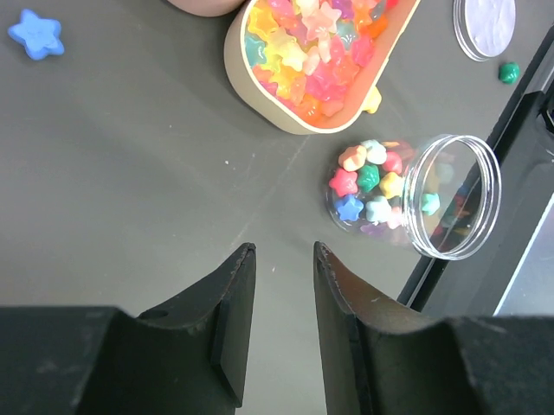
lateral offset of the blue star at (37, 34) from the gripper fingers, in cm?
13.0cm to the left or so.

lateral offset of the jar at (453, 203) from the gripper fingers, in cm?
18.5cm to the right or so.

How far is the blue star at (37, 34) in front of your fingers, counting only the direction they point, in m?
0.100m.

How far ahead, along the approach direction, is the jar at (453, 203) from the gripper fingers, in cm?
Around 16.1cm to go.

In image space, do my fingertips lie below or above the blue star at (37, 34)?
In the frame, the fingertips are below the blue star at (37, 34).

